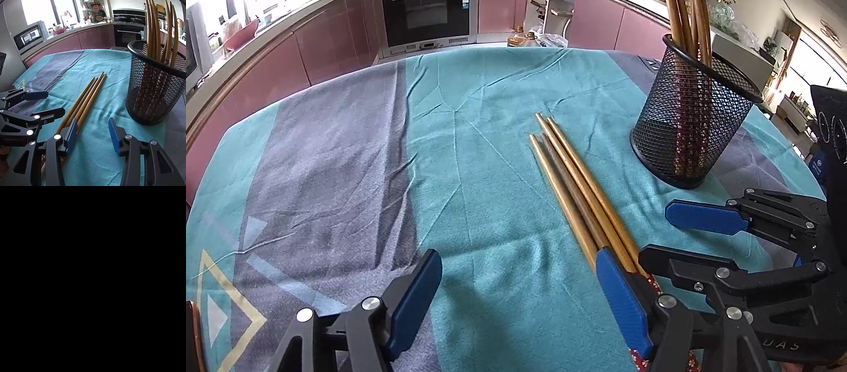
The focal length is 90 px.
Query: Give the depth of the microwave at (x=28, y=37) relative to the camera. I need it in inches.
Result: Its depth is about 20.8 in.
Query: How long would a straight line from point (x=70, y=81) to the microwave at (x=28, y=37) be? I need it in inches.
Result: Roughly 31.6 in in a straight line.
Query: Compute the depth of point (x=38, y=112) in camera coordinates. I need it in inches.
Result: Estimated at 3.8 in.
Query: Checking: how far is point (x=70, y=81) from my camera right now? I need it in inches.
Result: Depth: 8.1 in.
